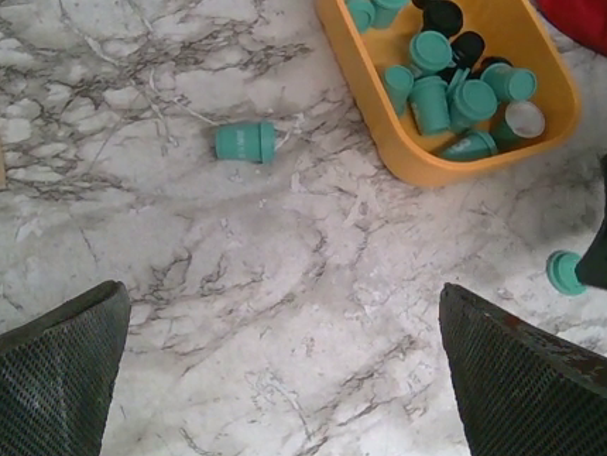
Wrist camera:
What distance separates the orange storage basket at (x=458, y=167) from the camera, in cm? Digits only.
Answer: 39.5
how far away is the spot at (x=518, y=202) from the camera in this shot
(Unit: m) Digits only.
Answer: 0.472
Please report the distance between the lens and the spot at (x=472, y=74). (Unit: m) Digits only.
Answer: 0.477
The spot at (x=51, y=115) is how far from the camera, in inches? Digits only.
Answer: 16.7
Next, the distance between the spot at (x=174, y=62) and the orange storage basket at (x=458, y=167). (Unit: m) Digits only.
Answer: 0.247
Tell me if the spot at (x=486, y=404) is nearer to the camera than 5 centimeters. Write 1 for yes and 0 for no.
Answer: 0
